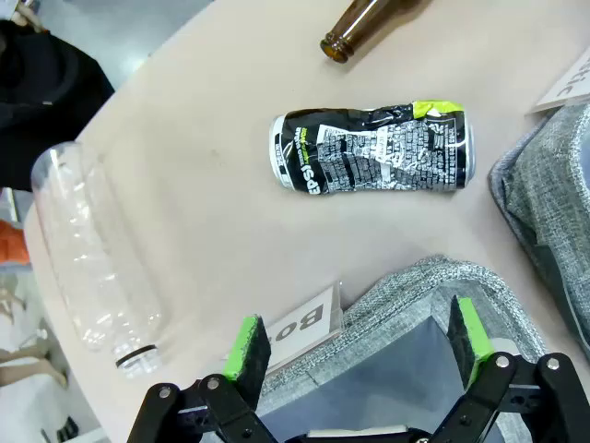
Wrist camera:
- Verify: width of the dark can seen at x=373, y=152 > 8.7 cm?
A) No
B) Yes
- A
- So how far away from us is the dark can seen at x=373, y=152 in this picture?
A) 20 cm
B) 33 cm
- A
